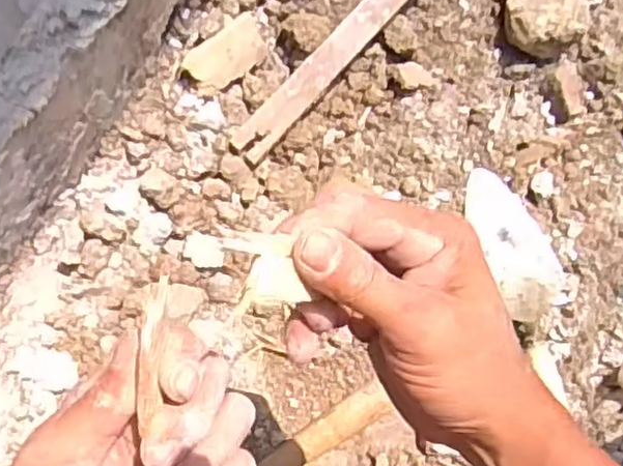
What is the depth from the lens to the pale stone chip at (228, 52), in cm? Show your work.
Edge pixels: (182, 73), (256, 18)
Actual size across the view ≈ 8.7 cm
Size in pixels = sqrt((256 - 182)^2 + (73 - 18)^2) = 92 px
Focal length ≈ 710 px
Distance = focal length * actual size / size in pixels = 710 * 8.7 / 92 = 67.1 cm
